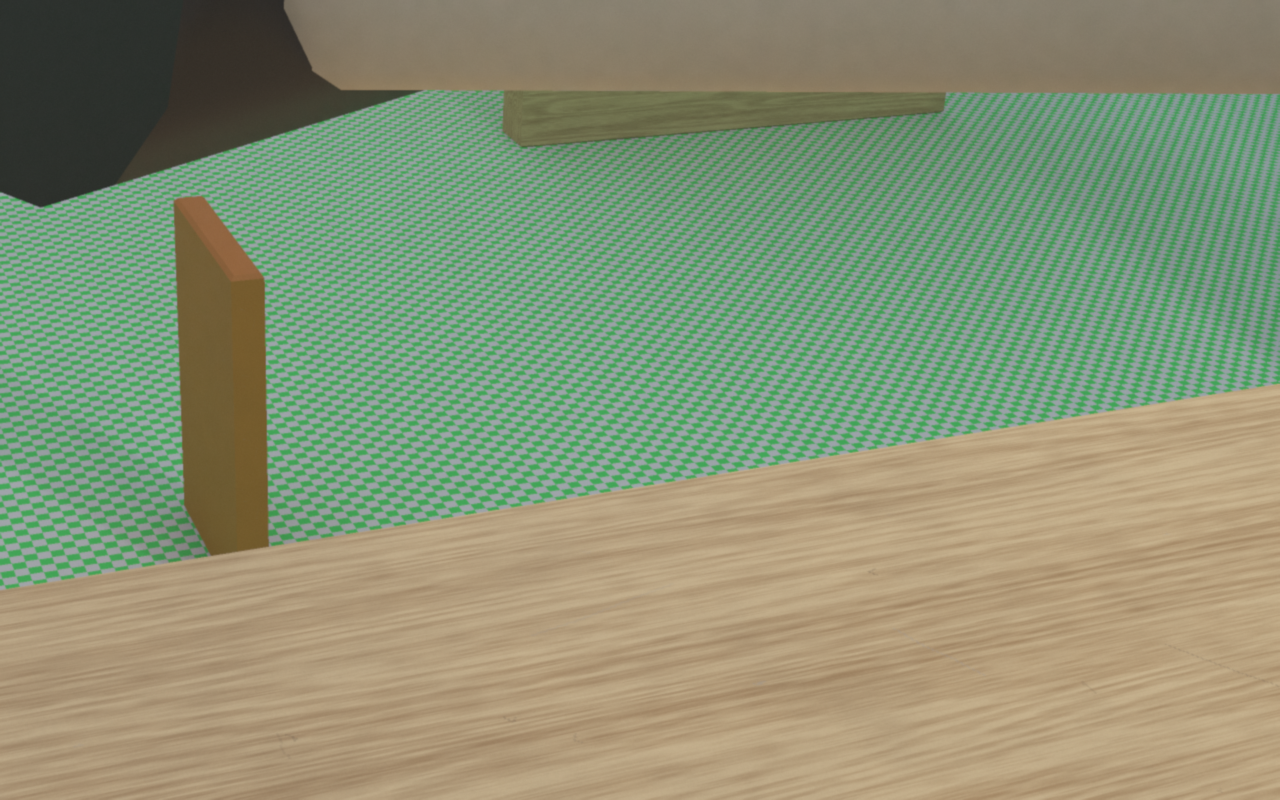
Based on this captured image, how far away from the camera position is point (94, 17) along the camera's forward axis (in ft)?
0.987

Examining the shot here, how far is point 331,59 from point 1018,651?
325 millimetres

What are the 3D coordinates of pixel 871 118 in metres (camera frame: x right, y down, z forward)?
(0.412, -0.501, 3.621)

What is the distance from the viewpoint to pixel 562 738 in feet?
1.709

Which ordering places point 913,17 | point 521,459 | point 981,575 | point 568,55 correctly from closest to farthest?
point 913,17 < point 568,55 < point 981,575 < point 521,459

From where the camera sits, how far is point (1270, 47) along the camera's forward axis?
245 millimetres

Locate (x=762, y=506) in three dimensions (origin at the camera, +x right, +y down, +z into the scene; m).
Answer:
(0.039, 0.034, 0.642)

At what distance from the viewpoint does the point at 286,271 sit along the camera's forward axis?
110.28 inches

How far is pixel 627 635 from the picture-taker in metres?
0.568

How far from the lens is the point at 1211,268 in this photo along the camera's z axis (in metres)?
3.046

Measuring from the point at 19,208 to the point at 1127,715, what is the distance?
2.641 m

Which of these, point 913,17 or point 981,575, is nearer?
point 913,17

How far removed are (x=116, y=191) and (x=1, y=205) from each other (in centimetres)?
17.0

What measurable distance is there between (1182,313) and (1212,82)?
2.707 metres

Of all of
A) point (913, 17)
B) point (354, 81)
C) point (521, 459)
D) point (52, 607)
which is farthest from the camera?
point (521, 459)

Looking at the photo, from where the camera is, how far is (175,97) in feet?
0.977

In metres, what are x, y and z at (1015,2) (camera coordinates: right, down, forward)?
(0.047, -0.049, 0.252)

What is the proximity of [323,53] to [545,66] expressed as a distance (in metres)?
0.039

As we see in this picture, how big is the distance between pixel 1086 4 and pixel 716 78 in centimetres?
6.2

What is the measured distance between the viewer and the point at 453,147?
3327 millimetres

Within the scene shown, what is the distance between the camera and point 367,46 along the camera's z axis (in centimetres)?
31.0

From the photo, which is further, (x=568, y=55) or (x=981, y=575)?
(x=981, y=575)
